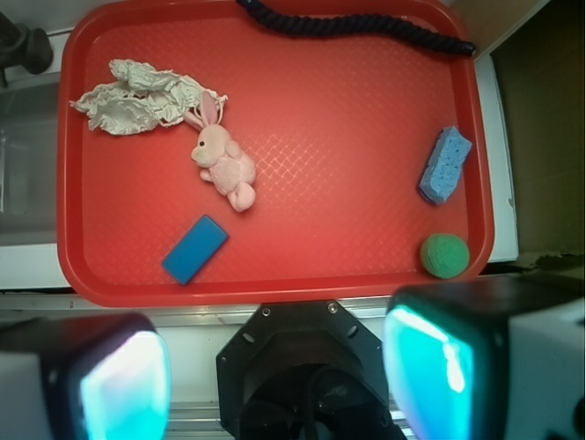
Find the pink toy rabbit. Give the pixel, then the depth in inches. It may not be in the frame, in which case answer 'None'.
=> <222, 160>, 10.7 in
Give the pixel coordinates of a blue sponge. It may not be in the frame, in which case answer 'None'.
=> <445, 164>
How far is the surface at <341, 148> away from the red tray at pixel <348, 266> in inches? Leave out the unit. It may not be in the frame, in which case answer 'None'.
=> 4.6
